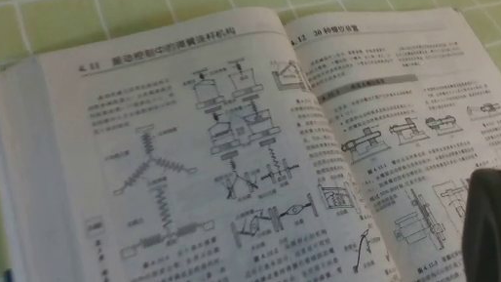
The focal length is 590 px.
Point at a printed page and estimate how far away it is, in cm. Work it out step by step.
Position in the image: (210, 180)
Opposite edges: (70, 200), (337, 145)
Span in the image = √((337 - 70)² + (200 - 145)²) = 273 px
True span ≈ 16.9 cm
Depth = focal length × true span / span in the image = 590 × 16.9 / 273 = 36.5 cm
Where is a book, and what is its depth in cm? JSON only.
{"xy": [231, 150], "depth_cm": 36.0}
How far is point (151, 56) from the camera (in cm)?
40.4
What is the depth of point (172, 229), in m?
0.329
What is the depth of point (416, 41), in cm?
52.4
